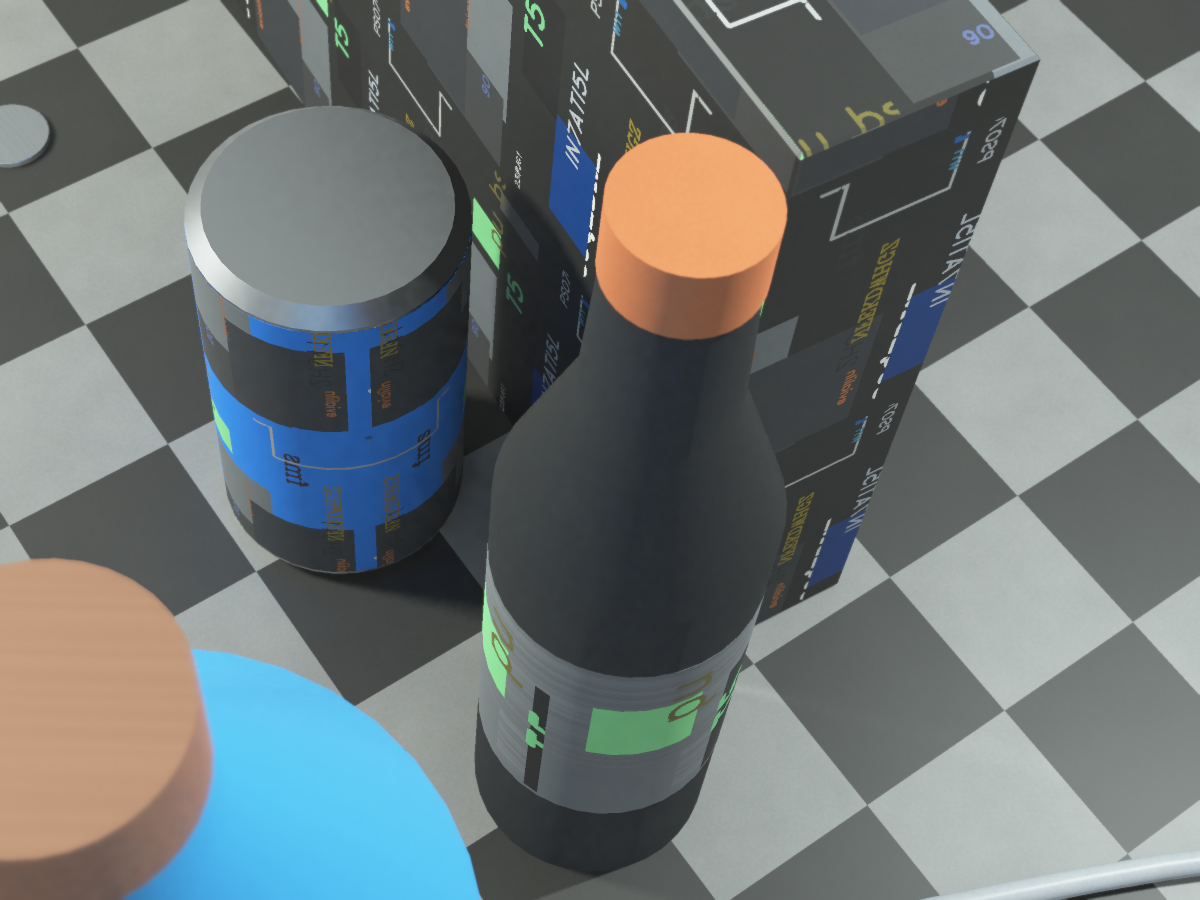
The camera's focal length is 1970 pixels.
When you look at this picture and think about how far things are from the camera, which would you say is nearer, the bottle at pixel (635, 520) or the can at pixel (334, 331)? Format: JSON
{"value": "bottle"}

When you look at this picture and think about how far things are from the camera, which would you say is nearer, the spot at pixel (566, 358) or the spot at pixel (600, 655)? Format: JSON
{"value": "spot at pixel (600, 655)"}

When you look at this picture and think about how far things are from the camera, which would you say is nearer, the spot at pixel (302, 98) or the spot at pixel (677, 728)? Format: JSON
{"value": "spot at pixel (677, 728)"}

